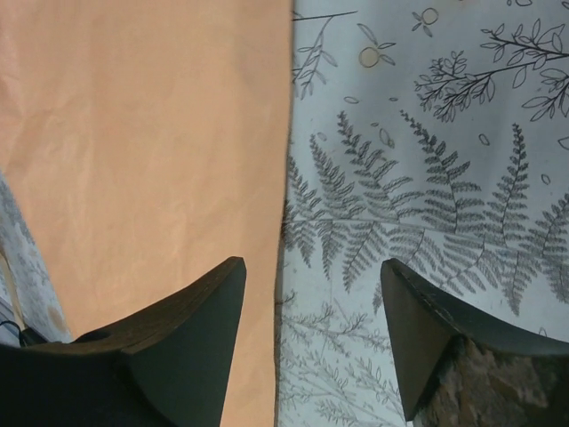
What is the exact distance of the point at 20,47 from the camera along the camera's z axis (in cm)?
27.6

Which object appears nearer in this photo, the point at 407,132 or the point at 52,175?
the point at 407,132

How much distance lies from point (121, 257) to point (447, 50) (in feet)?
0.94

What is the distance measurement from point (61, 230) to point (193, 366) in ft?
1.04

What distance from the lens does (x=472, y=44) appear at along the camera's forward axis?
0.13 meters

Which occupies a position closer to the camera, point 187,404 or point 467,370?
point 467,370

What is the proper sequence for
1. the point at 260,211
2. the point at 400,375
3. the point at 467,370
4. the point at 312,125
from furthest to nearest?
the point at 260,211
the point at 312,125
the point at 400,375
the point at 467,370

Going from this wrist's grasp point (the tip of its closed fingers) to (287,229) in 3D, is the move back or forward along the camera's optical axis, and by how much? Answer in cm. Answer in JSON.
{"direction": "forward", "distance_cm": 6.5}

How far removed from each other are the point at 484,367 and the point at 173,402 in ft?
0.19

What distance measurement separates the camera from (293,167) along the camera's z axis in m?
0.20

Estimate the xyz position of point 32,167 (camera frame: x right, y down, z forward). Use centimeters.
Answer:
(-20.3, -3.7, 32.6)

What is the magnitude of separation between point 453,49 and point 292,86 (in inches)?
2.94

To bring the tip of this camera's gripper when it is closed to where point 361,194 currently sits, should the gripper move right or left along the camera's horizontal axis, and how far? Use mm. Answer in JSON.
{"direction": "right", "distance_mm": 25}

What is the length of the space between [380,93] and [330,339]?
0.457ft

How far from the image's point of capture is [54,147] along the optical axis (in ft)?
1.01

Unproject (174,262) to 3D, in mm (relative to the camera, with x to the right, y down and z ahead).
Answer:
(-80, 36, 289)

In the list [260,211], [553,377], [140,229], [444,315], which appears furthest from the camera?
[140,229]

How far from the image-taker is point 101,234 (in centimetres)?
32.7

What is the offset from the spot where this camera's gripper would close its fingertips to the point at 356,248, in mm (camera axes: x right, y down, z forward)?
(25, -2, 42)

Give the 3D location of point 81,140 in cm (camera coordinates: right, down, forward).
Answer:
(-14.9, -5.4, 29.4)

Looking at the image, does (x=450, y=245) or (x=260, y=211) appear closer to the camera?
(x=450, y=245)

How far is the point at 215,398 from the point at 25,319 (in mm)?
600

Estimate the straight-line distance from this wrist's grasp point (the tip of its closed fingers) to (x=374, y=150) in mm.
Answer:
59

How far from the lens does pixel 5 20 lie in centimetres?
27.0

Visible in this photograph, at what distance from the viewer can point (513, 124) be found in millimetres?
132

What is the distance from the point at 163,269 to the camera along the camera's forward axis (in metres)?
0.30

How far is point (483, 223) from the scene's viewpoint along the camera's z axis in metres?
0.15
